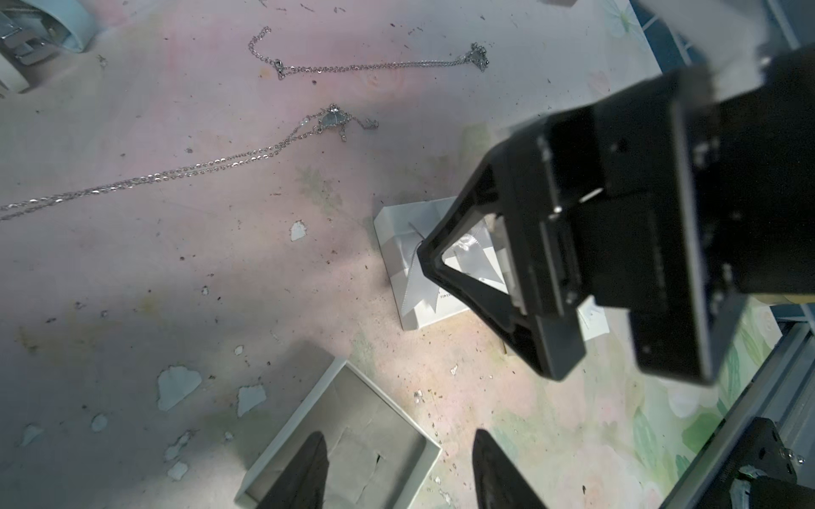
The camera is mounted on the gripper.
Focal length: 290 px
to point at the box at pixel <383, 453> how must the gripper move in left right and up down
I need it in millimetres. Roughly is fine.
Answer:
9 millimetres left / 75 millimetres down
Robot, how far forward along the gripper's pointing direction is the box at pixel <383, 453> from your fingertips? I need it in millimetres. Roughly is fine.
Answer:
42 millimetres
